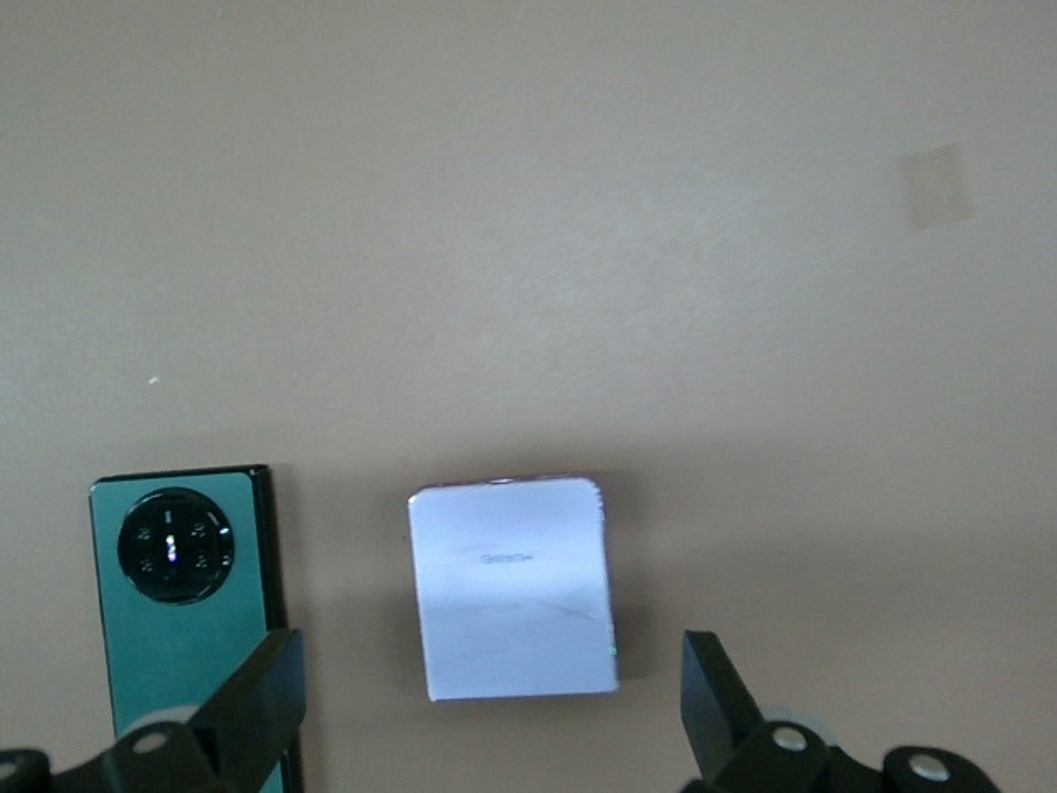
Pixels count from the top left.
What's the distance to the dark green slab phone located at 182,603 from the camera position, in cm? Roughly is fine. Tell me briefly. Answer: Around 26 centimetres.
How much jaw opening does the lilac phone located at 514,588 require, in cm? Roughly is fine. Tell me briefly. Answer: Just about 8 centimetres.
